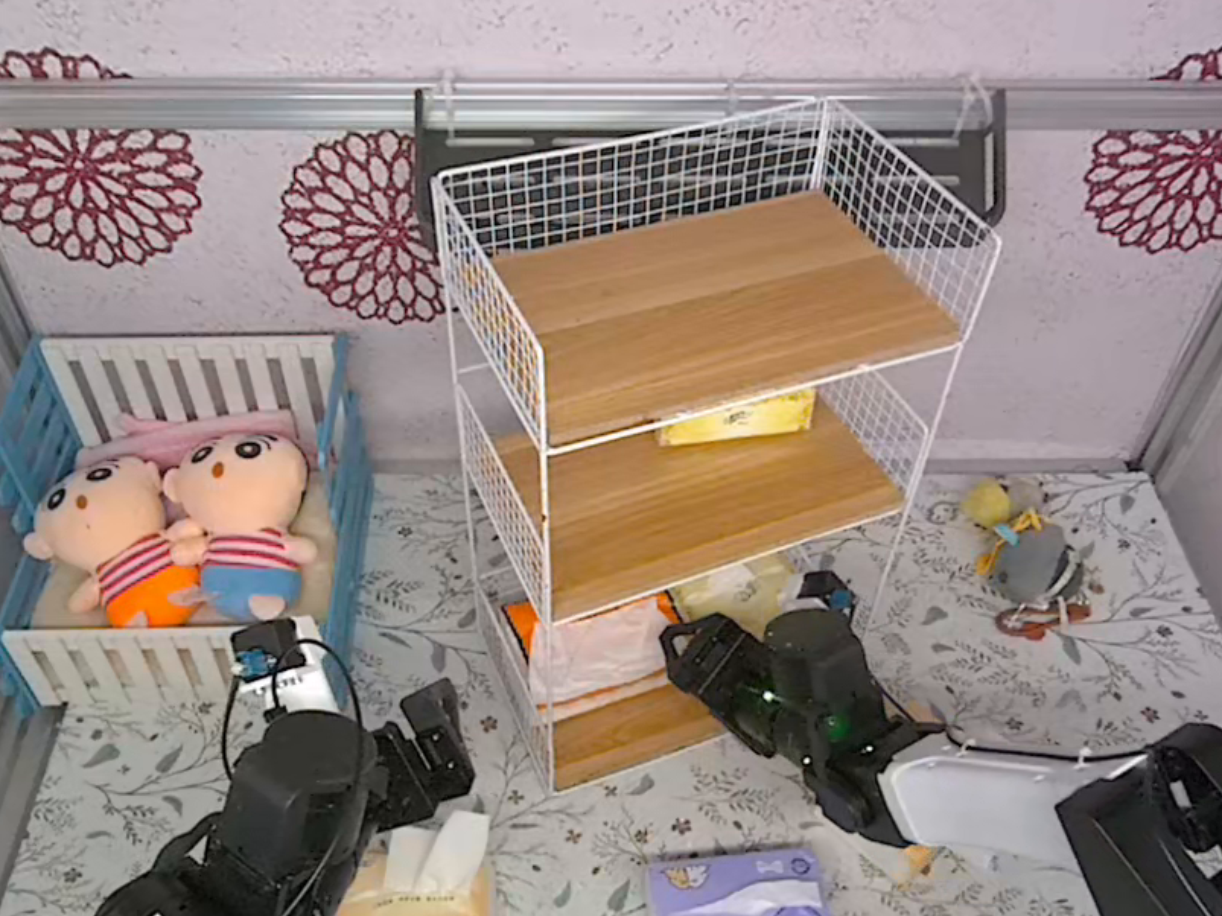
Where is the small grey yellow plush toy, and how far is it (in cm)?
(1029, 562), 108.6 cm
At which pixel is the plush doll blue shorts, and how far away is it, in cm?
(245, 496), 100.9 cm
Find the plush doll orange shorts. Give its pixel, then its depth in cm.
(110, 522), 102.0 cm
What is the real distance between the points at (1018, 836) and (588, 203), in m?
0.501
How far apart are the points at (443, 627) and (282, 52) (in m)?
0.526
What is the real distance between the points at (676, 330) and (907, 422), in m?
0.205
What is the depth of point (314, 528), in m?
1.050
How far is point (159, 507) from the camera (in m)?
1.041
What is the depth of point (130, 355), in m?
1.065
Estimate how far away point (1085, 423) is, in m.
1.258
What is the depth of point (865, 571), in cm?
115.8
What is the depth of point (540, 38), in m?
0.929
